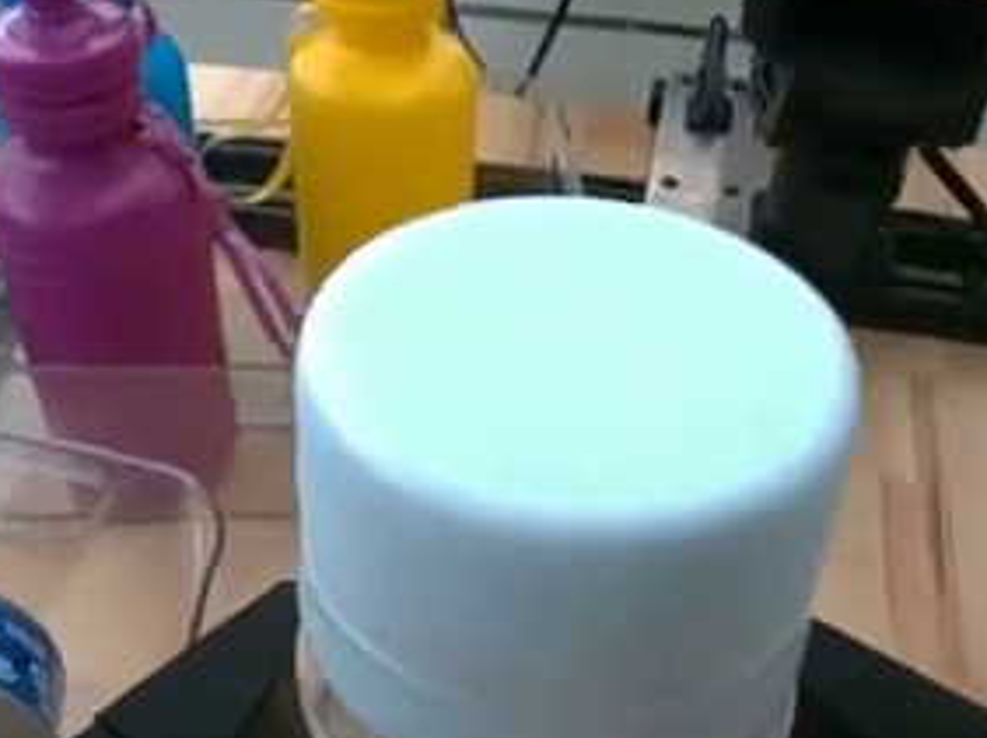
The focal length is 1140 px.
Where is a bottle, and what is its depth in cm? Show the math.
Location: (383, 78)
Opposite edges: (287, 85), (476, 73)
Apparent size = sqrt((476 - 287)^2 + (85 - 73)^2) = 189 px
Real size ≈ 7.0 cm
Distance from the camera = focal length * real size / apparent size = 1140 * 7.0 / 189 = 42.2 cm
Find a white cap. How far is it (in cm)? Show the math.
Location: (579, 379)
Opposite edges: (302, 500), (838, 500)
Apparent size = 838 - 302 = 536 px
Real size ≈ 3.1 cm
Distance from the camera = focal length * real size / apparent size = 1140 * 3.1 / 536 = 6.6 cm
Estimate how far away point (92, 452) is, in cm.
40.3
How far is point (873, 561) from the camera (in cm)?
42.0
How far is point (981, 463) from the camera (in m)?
0.457
